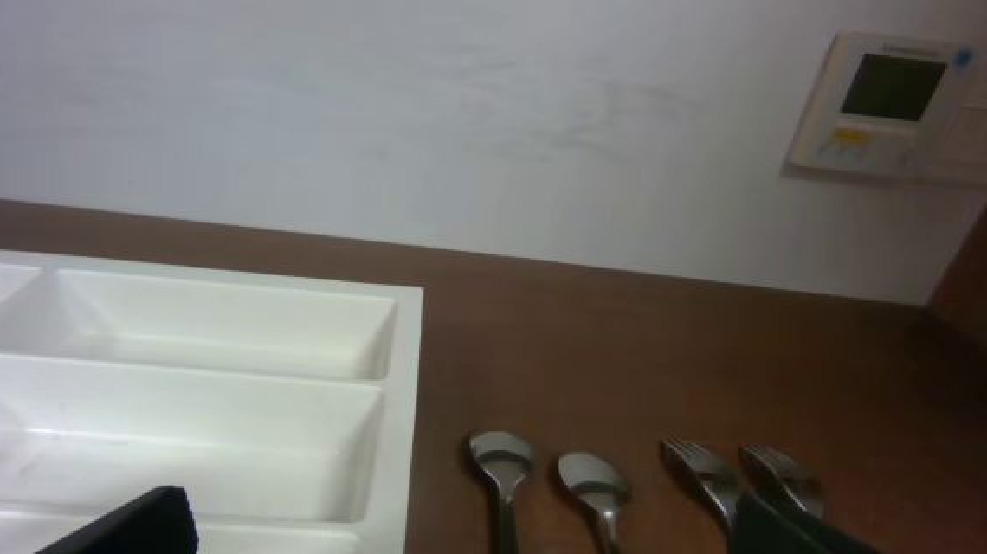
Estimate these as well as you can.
Q1. What's the actual width across the wall control panel in mm? Leave out the unit.
A1. 149

